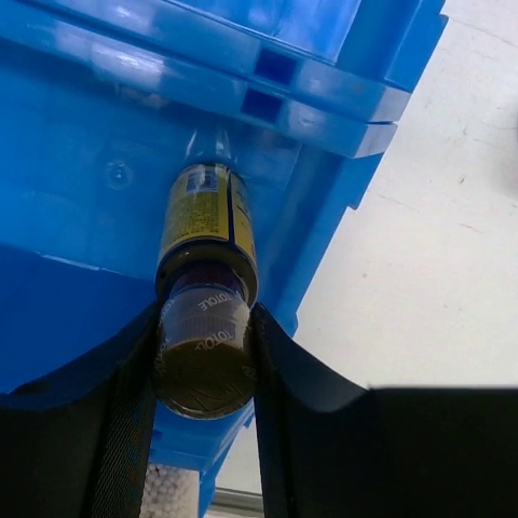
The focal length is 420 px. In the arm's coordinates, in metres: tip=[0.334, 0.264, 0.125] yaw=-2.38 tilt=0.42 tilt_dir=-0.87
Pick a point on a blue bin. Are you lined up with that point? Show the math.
Blue bin: at (44, 121)
Where the gripper would land: (207, 312)
Error right in the picture ≈ -0.087 m
Error up in the picture ≈ 0.049 m
Picture right, in the arm's axes = (cos(yaw), sin(yaw)) = (cos(-2.38), sin(-2.38)) = (-0.724, -0.690)
Picture up, in the arm's axes = (-sin(yaw), cos(yaw)) = (0.690, -0.724)
Move = error right × picture right + error up × picture up = -0.087 × (-0.724, -0.690) + 0.049 × (0.690, -0.724) = (0.097, 0.025) m
New position = tip + move = (0.334, 0.264) + (0.097, 0.025) = (0.431, 0.289) m
Length of the move = √(0.097² + 0.025²) = 0.100 m
Lined up (within 0.02 m)? 0.100 ≥ 0.02, so no
